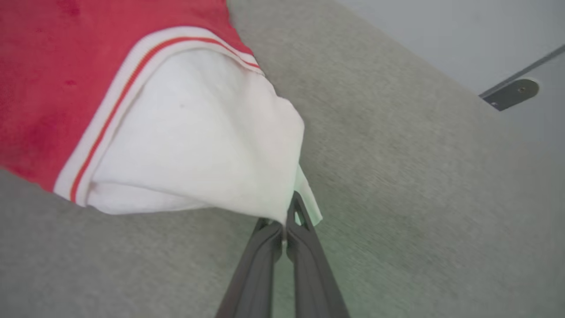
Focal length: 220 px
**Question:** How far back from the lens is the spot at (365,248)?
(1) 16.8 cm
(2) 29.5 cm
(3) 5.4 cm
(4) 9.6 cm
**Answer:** (1)

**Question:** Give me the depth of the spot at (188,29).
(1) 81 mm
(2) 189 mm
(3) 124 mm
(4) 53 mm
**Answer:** (3)

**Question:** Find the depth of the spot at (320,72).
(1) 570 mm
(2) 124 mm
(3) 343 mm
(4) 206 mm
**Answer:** (4)

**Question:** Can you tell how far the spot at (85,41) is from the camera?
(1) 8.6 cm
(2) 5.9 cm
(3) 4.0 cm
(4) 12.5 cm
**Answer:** (4)

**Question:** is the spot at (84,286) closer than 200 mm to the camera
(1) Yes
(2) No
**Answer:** (1)

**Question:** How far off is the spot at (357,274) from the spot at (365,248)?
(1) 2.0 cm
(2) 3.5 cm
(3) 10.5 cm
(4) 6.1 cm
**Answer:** (1)

